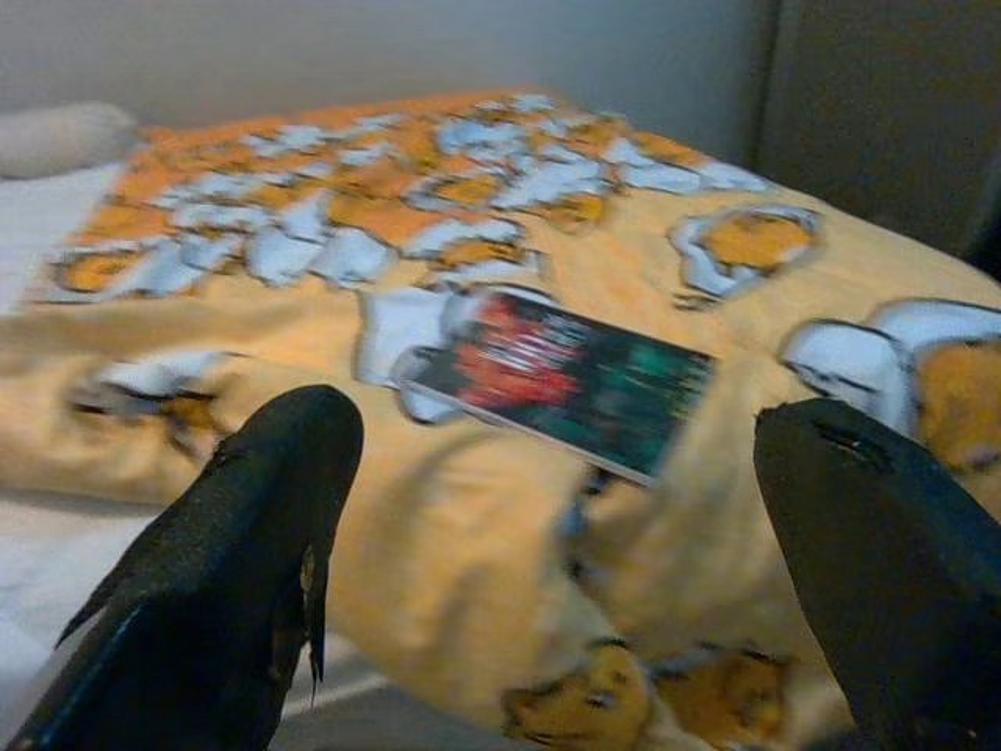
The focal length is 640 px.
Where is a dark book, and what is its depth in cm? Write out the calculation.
Position in the image: (563, 374)
Opposite edges: (446, 336), (682, 420)
Size in pixels = sqrt((682 - 446)**2 + (420 - 336)**2) = 251 px
Physical size ~ 19.9 cm
Depth = focal length * physical size / size in pixels = 640 * 19.9 / 251 = 50.7 cm
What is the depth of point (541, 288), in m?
0.594
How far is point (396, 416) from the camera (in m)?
0.418
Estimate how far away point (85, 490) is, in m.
0.420
